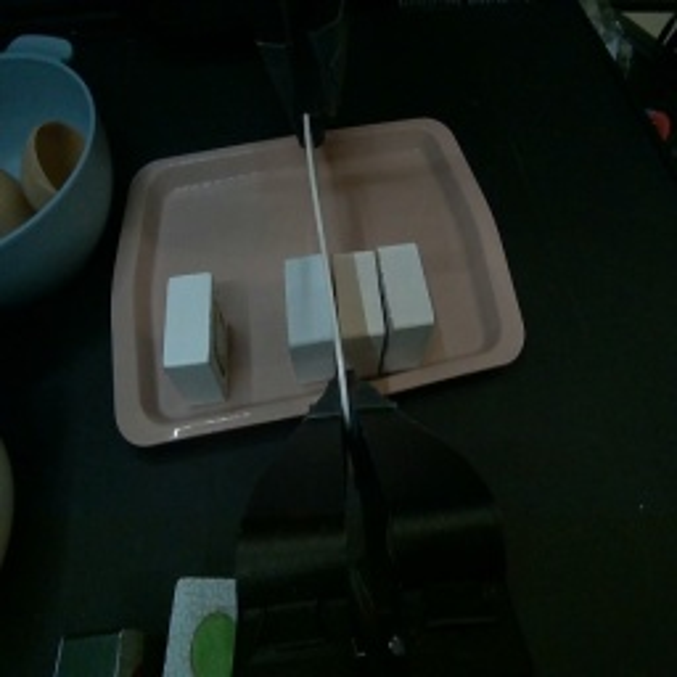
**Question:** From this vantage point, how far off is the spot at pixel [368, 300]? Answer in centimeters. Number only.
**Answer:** 19.4

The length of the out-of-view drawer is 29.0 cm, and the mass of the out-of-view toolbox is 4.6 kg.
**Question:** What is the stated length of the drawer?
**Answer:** 29.0 cm

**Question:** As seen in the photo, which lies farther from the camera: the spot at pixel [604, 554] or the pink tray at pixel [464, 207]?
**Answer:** pink tray at pixel [464, 207]

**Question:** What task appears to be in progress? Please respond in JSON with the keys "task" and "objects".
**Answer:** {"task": "handling or arranging blocks on a tray", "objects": ["white blocks", "pink tray"]}

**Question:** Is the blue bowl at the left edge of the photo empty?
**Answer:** No, the blue bowl contains brown objects.

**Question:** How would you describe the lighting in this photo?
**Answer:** The scene is dimly lit, with much of the surroundings in deep shadow.

